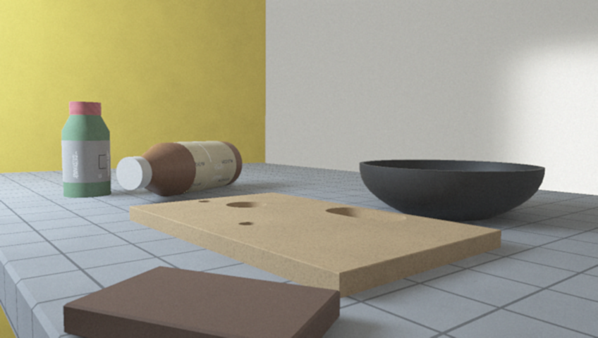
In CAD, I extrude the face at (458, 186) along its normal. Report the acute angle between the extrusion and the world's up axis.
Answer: 73 deg
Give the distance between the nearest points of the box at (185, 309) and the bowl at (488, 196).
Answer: 18 centimetres
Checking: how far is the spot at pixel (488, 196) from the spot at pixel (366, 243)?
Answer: 13 centimetres
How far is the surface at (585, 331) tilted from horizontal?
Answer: 0 deg
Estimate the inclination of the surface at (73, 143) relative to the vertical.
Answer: 1 deg
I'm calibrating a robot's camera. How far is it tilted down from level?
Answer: 4 deg
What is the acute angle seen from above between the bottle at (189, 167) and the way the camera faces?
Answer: 22 deg
